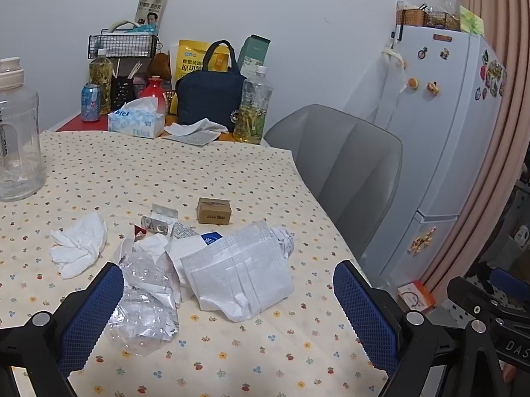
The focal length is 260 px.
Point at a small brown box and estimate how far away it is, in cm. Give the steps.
Pixel: (211, 211)
Edge pixels: (197, 210), (230, 213)
Size in the image = √((230 - 197)² + (213 - 210)²) = 33 px
Physical size ≈ 4.9 cm
Distance = focal length × physical size / size in the image = 260 × 4.9 / 33 = 38.6 cm
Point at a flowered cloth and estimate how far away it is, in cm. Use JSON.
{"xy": [275, 390], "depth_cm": 18.2}
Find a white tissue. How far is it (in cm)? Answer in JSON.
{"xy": [78, 249], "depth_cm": 27.3}
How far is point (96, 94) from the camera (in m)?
0.694
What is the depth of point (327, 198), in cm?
78.2
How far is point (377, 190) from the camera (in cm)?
61.8
